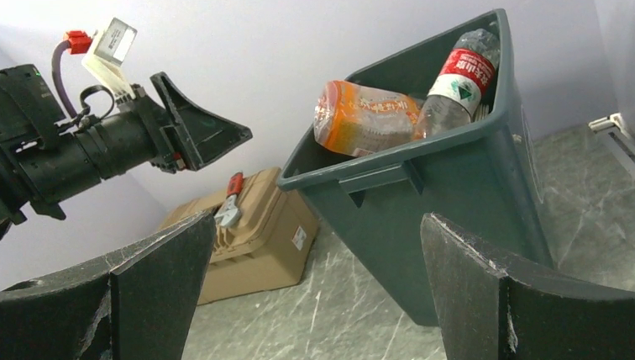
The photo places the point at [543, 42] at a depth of 66.2 centimetres.
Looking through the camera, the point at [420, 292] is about 50.5 centimetres away.
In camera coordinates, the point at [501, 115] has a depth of 28.9 centimetres.
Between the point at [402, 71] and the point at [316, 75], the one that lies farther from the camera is the point at [316, 75].
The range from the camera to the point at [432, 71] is 58.0 centimetres.
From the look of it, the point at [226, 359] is 78.5 centimetres from the camera.
